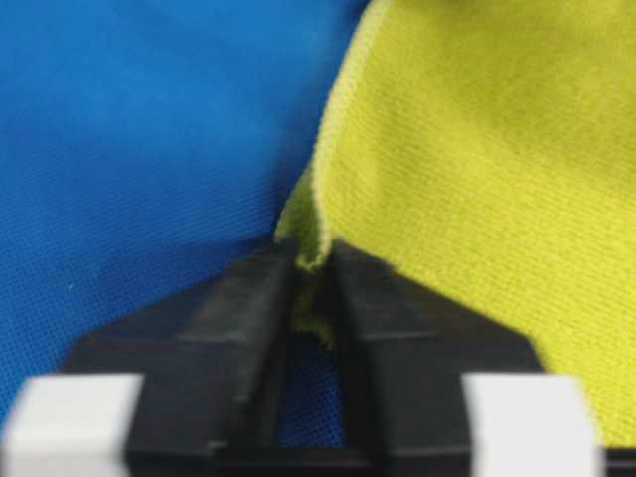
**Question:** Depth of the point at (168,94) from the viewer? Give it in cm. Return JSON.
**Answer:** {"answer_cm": 14}

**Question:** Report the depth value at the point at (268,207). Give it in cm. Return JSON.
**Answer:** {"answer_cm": 15}

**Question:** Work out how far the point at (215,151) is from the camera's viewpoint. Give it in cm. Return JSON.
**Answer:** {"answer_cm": 14}

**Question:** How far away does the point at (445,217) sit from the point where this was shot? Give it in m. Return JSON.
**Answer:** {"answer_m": 0.16}

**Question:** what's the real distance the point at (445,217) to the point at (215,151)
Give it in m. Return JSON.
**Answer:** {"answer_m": 0.06}

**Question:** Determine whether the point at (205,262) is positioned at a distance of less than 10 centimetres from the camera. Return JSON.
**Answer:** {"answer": false}

